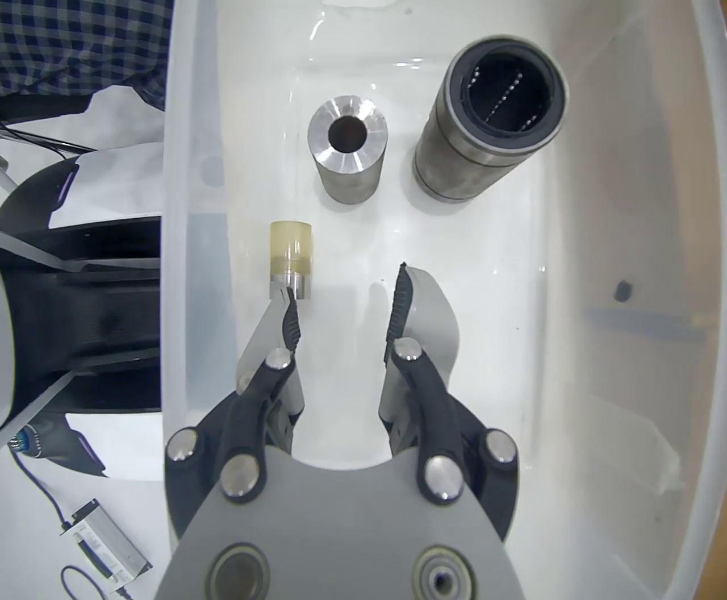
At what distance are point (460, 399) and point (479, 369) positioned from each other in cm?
2.3

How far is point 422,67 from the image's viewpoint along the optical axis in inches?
6.67

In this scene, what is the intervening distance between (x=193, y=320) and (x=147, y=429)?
0.38 meters

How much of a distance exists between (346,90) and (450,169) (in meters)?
0.10

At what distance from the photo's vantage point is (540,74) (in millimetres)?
101

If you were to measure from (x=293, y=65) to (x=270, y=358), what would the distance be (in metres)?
0.19

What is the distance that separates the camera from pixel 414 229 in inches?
6.80

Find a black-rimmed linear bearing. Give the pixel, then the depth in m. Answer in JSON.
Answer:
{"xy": [491, 115], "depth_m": 0.134}

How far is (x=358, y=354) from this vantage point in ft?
0.58

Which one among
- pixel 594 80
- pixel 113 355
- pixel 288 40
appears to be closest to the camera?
pixel 594 80

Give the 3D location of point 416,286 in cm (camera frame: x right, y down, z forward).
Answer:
(2.4, -0.1, 10.4)

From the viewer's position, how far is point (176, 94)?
0.08 metres

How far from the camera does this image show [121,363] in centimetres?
47.2

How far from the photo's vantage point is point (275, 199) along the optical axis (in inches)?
6.93

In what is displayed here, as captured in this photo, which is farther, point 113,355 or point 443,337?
point 113,355

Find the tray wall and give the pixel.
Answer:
(193, 169)

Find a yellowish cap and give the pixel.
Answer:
(289, 259)

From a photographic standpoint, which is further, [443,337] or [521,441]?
[521,441]

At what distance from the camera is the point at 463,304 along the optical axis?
0.17 m

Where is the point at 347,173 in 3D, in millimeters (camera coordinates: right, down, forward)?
(-3, -53, 125)

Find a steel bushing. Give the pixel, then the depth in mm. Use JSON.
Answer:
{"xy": [346, 148], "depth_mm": 135}
